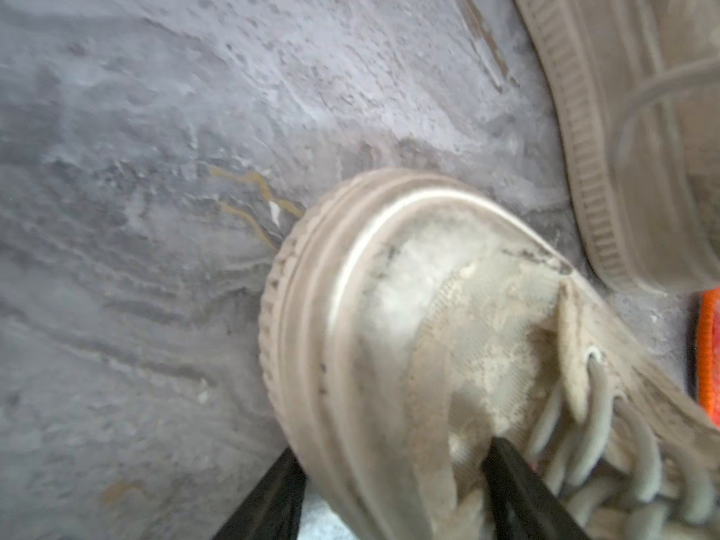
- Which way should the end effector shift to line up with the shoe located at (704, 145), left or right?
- right
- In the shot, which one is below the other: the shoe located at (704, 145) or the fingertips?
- the fingertips
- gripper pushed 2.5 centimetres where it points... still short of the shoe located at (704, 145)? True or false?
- true
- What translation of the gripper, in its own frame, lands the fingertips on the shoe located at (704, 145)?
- right 11.0 centimetres, up 7.9 centimetres, forward 5.5 centimetres
